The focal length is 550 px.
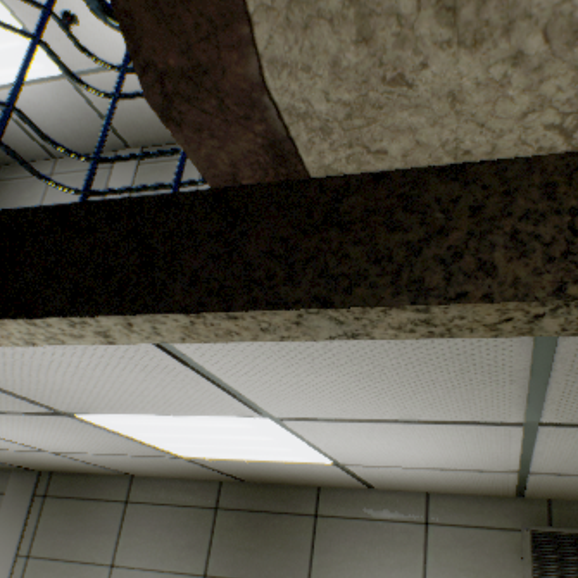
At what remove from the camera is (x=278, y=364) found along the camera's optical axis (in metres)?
1.60

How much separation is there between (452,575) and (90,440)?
244cm

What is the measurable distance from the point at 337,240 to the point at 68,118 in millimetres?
5878

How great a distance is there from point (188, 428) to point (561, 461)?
5.63 ft

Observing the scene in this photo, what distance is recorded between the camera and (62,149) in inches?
72.1

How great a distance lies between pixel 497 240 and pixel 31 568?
4.94 m

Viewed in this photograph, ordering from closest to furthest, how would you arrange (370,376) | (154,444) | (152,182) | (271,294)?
(271,294), (370,376), (154,444), (152,182)

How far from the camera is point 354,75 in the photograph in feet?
3.05

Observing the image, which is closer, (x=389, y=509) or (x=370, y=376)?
(x=370, y=376)

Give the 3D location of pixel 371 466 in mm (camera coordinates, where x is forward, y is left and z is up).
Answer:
(2971, -471, -1006)

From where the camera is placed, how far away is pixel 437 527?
3560 mm

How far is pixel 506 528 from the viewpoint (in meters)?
3.40

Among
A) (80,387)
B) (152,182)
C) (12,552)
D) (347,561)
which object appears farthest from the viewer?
(152,182)

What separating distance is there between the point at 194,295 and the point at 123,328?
0.21 m

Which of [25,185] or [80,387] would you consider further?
[25,185]

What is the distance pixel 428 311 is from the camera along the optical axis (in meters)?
0.97

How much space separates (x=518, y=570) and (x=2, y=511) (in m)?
4.23

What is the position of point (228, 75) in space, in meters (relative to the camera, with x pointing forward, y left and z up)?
(0.99, 0.09, 0.35)

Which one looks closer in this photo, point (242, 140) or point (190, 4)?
point (190, 4)

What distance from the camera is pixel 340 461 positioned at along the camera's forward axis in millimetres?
2916

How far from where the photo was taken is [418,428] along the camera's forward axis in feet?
6.81

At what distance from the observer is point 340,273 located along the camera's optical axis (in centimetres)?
104

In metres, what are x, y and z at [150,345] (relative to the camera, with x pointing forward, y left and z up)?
(1.59, 0.38, -0.17)
